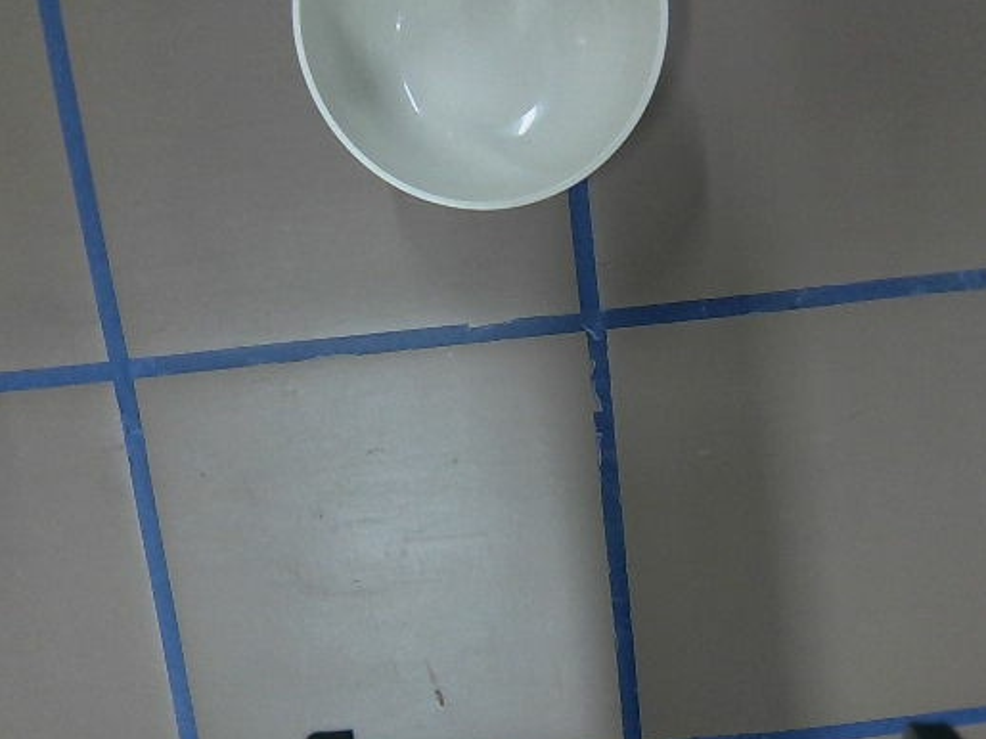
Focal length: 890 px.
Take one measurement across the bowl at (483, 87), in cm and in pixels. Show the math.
Actual size ~ 14.7 cm
Opposite edges: (309, 86), (653, 86)
Size in the image = 653 - 309 = 344 px
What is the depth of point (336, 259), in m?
0.437
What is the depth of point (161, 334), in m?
0.441
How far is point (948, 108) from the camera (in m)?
0.429
